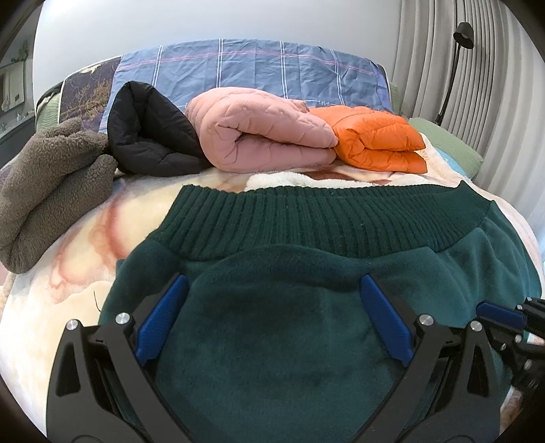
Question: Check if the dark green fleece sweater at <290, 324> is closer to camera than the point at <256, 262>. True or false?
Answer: true

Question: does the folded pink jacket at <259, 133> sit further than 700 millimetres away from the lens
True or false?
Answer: false

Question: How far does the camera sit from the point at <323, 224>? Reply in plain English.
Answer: The depth is 157 millimetres.

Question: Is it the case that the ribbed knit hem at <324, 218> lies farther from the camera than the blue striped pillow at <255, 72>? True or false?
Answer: false

